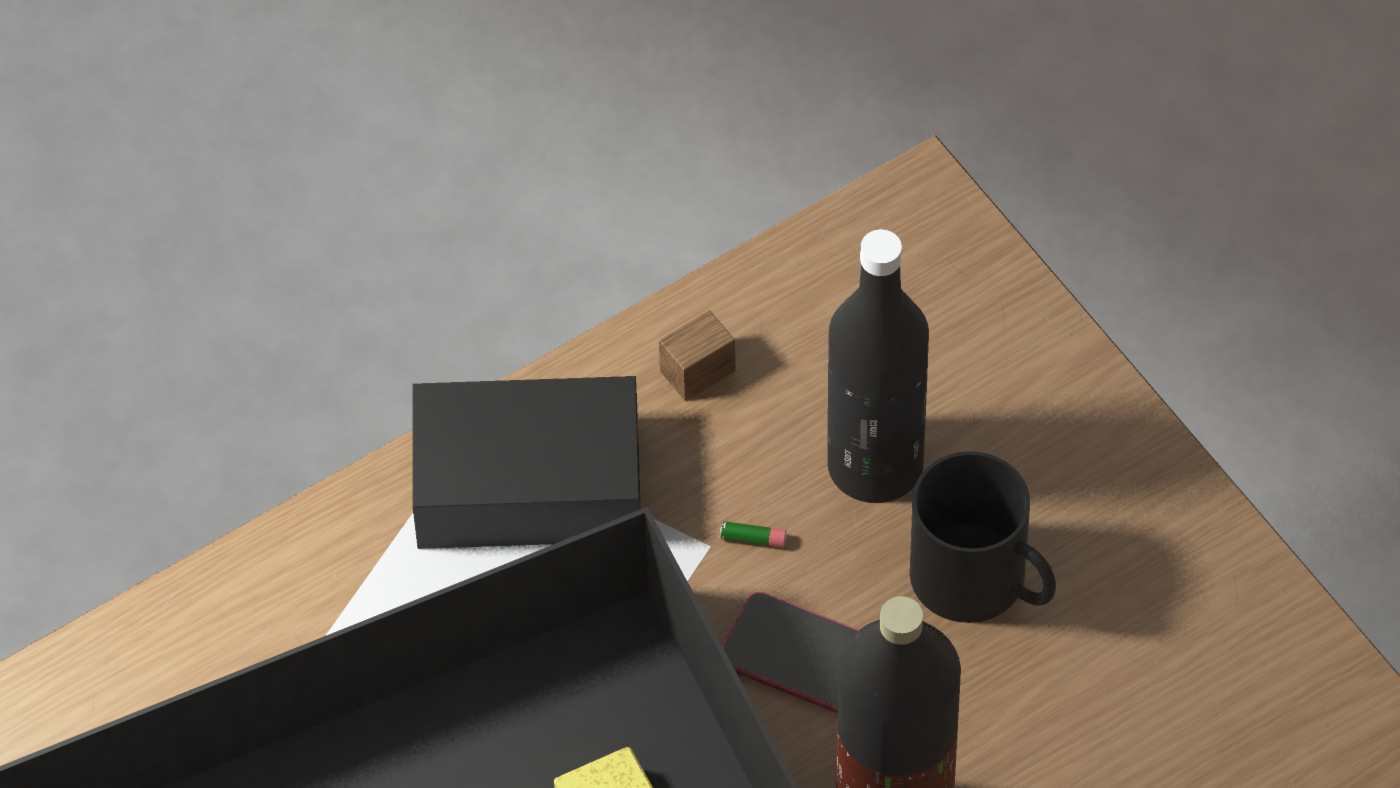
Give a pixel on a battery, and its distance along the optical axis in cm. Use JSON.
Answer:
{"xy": [753, 534], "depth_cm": 397.8}

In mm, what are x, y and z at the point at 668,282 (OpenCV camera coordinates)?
(-30, -107, 4915)

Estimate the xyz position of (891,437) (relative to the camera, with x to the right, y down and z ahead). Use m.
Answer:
(0.147, 0.033, 3.928)

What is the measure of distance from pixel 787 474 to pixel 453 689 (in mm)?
322

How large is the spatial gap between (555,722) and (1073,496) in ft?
1.477

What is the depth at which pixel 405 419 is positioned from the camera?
15.864 feet

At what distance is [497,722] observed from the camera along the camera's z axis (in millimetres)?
3902

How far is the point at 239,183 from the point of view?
4986 mm

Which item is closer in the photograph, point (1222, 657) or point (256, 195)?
point (1222, 657)

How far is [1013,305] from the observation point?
4.105 metres

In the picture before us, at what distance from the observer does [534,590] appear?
3.885 meters

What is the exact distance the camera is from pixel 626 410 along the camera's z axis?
398.2 centimetres

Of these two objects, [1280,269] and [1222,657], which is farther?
[1280,269]

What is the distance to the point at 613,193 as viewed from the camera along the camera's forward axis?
4.973 metres

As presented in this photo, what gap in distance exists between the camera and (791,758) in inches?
152.96

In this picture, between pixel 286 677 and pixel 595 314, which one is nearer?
pixel 286 677

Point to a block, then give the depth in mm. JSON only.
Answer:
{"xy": [697, 355], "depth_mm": 4028}

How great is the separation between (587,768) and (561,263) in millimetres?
1161

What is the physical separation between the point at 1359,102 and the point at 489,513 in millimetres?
1394
